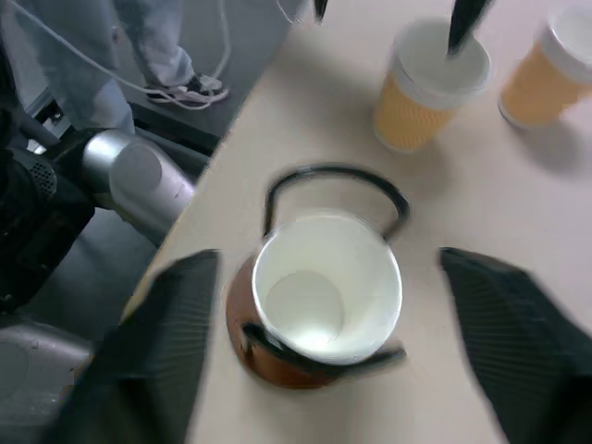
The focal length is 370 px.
Which of point (208, 257) or point (142, 314) is the shorter distance from the camera? Answer: point (142, 314)
camera to point (18, 332) distance pls Answer: 34.5 centimetres
Give the depth of point (192, 231) relative to the camera. Answer: 27.5 centimetres
